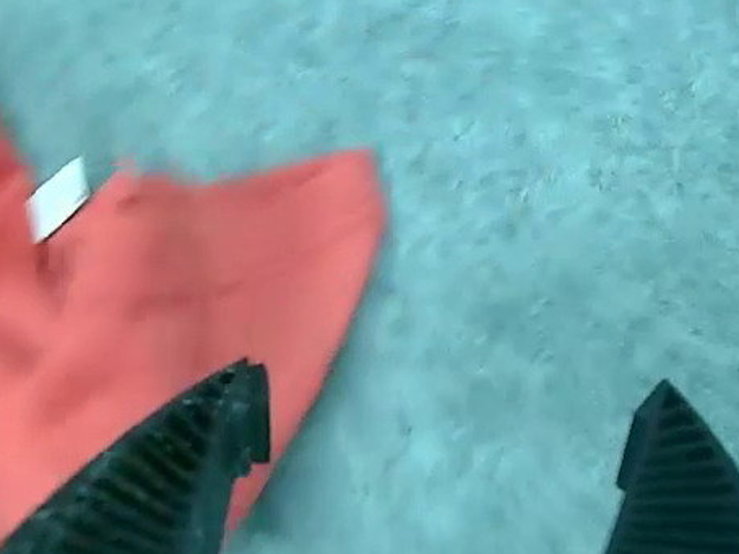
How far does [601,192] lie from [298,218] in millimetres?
88

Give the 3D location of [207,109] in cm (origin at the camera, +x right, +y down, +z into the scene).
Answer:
(-4.3, -4.5, 19.5)

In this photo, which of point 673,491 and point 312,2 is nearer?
point 673,491

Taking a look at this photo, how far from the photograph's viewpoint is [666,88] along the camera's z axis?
0.709 ft

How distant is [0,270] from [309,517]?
114 mm

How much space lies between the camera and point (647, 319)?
0.229 m

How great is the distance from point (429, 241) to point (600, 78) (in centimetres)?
6.5

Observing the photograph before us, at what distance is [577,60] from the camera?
210 mm

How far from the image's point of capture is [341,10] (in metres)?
0.196

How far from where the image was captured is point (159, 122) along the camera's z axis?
0.194 m

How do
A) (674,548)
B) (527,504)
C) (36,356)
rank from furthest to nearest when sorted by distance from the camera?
(527,504), (36,356), (674,548)

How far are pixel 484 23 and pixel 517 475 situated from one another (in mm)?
133

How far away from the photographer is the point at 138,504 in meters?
0.094

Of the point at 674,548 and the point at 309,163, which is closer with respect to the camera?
the point at 674,548

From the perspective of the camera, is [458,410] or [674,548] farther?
[458,410]

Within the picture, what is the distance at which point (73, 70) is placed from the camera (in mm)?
187

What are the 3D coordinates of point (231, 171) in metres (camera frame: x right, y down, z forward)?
(-0.038, -0.029, 0.199)

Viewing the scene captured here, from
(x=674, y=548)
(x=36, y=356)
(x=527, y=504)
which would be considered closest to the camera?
(x=674, y=548)

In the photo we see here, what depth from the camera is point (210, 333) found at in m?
0.202

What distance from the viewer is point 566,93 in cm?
21.1

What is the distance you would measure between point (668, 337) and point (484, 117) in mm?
88

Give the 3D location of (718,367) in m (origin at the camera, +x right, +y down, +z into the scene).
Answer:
(0.107, 0.028, 0.236)
